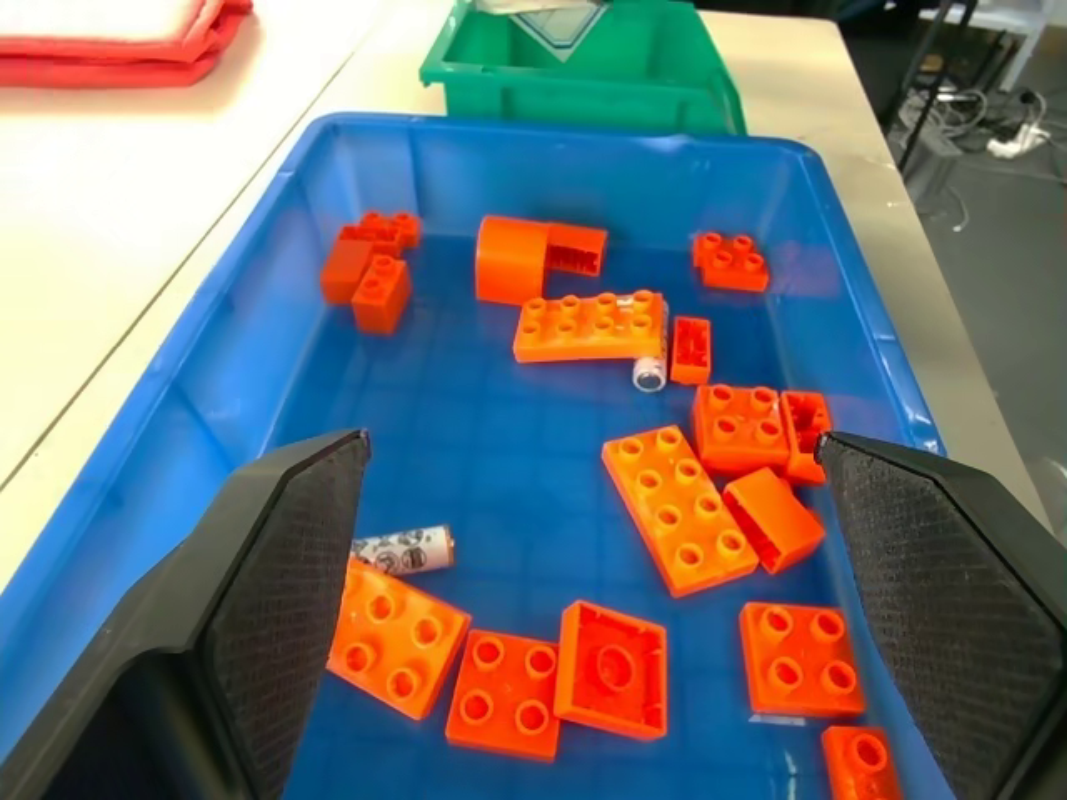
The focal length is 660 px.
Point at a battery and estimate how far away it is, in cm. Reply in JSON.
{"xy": [412, 550], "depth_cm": 20.5}
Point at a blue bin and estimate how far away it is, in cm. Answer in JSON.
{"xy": [487, 442], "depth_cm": 24.6}
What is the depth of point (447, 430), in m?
0.249
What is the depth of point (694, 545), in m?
0.204
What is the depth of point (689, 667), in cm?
19.3
